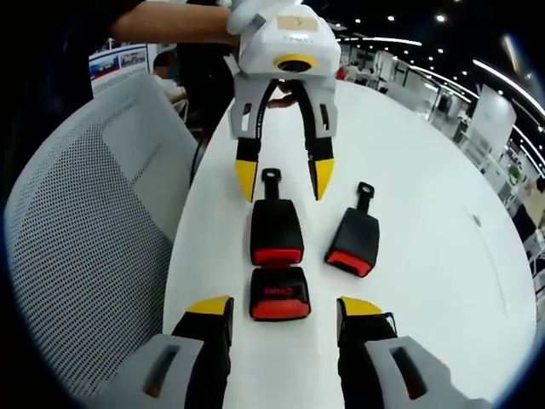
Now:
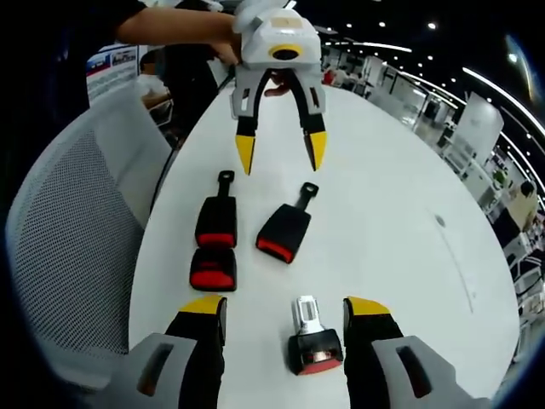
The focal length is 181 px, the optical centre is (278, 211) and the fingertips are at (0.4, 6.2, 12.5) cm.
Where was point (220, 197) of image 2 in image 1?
[270, 200]
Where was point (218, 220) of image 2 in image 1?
[276, 231]
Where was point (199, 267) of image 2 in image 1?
[265, 295]
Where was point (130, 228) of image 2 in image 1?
[154, 233]
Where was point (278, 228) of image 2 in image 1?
[352, 238]
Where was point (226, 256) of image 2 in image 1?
[295, 277]
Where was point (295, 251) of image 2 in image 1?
[373, 264]
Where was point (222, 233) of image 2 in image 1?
[287, 248]
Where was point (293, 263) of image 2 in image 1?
[367, 277]
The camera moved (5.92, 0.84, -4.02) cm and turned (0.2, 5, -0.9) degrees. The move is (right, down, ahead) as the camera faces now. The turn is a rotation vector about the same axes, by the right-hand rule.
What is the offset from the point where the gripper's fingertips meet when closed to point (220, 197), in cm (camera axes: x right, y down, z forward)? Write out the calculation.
In image 1: (270, 200)
Lens distortion: too large to triangulate
Depth ≈ 24.1 cm
Right of the camera ≈ -8.1 cm
Down from the camera ≈ -2.0 cm
From the fingertips = (right, down, depth) - fingertips = (-8.1, -2.0, 24.1) - (0.4, 6.2, 12.5) = (-8.5, -8.2, 11.6) cm
If I closed now, would that point be between the fingertips? no
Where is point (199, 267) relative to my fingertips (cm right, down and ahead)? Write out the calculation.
In image 1: (265, 295)
Lens distortion: too large to triangulate
Depth ≈ 17.0 cm
Right of the camera ≈ -8.3 cm
Down from the camera ≈ 5.9 cm
From the fingertips = (right, down, depth) - fingertips = (-8.3, 5.9, 17.0) - (0.4, 6.2, 12.5) = (-8.7, -0.3, 4.5) cm
If I closed now, would that point be between the fingertips? no
